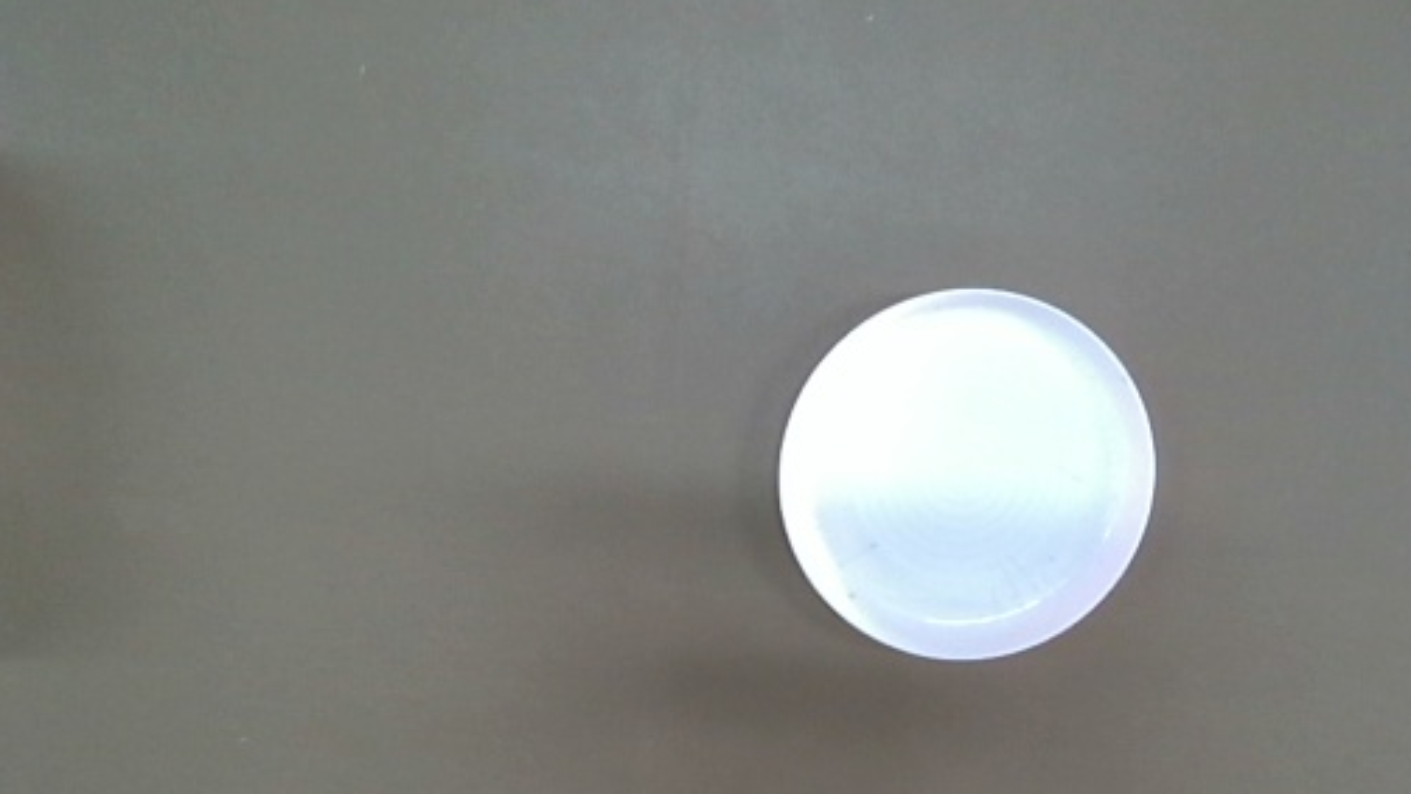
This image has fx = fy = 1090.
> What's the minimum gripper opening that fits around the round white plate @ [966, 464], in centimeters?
About 18.4 cm across.
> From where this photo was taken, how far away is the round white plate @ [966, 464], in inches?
About 21.3 in from the camera.
